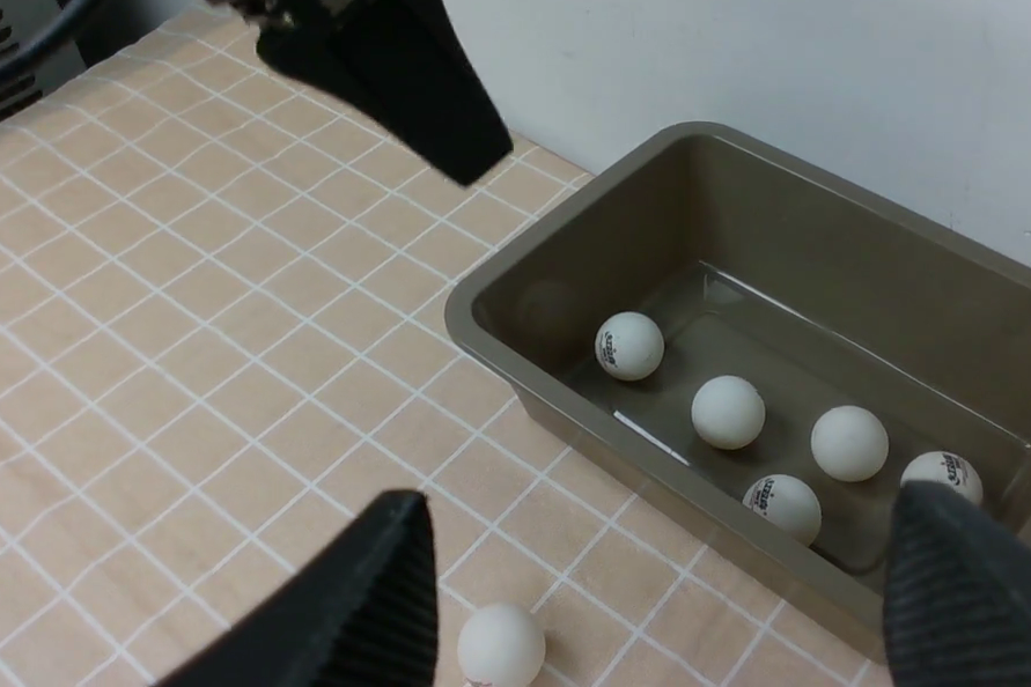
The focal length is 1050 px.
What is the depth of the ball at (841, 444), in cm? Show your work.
Physical size ~ 3.9 cm
Opposite edges: (810, 444), (888, 444)
Size in the image = 888 - 810 = 78 px
Depth = focal length * physical size / size in the image = 1050 * 3.9 / 78 = 52.5 cm
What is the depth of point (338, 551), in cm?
9.9
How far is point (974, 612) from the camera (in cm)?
9.3
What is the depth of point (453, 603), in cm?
52.1
